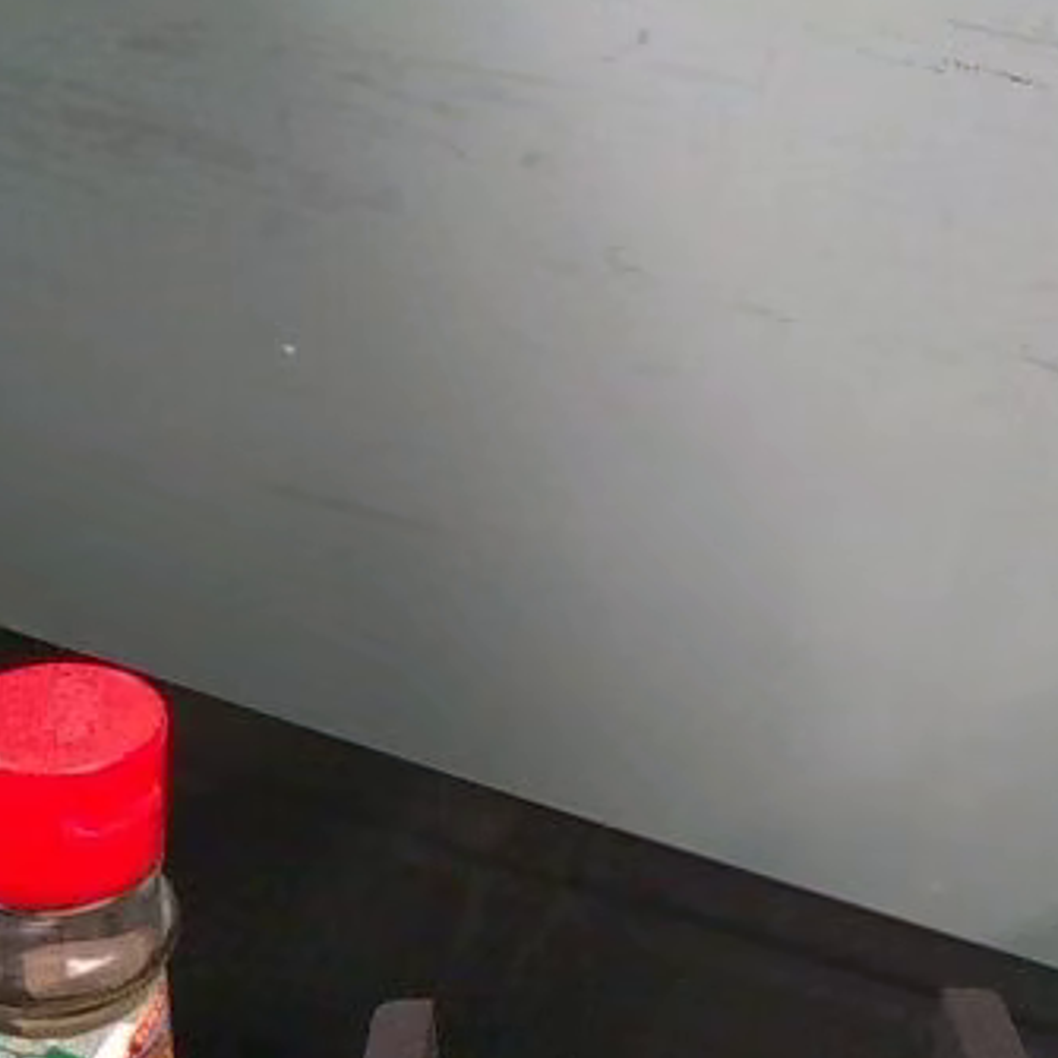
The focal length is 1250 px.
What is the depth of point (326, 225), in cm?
70.8
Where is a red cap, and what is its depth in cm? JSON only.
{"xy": [52, 746], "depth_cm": 16.8}
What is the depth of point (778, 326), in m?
0.665
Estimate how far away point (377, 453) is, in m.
0.756
